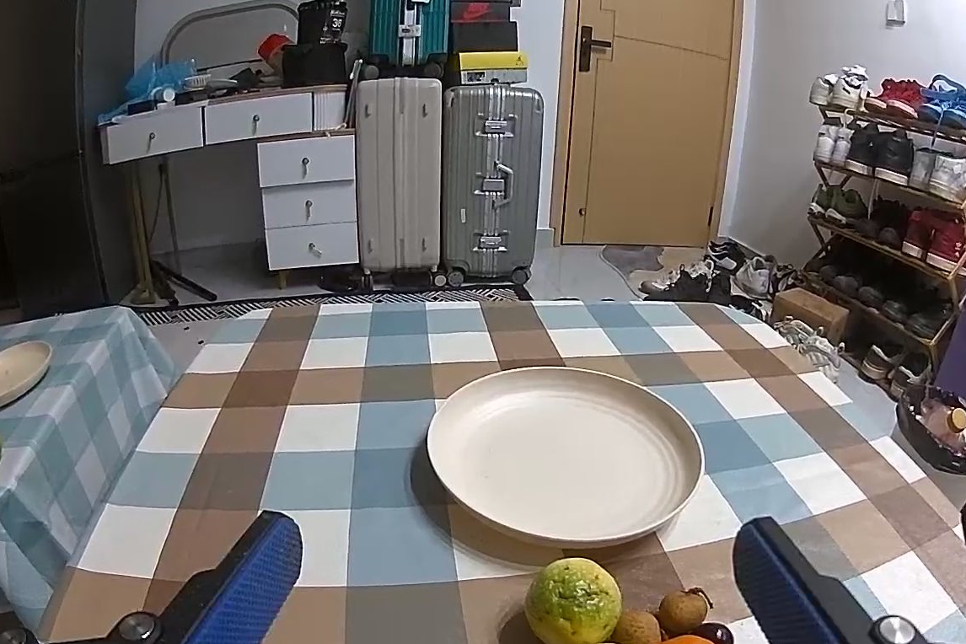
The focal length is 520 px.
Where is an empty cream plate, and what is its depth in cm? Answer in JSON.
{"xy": [564, 450], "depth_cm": 48.1}
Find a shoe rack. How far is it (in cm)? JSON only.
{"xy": [901, 210], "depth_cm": 167.9}
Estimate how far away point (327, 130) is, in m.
1.889
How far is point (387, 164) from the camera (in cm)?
196.8
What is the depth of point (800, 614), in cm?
9.0
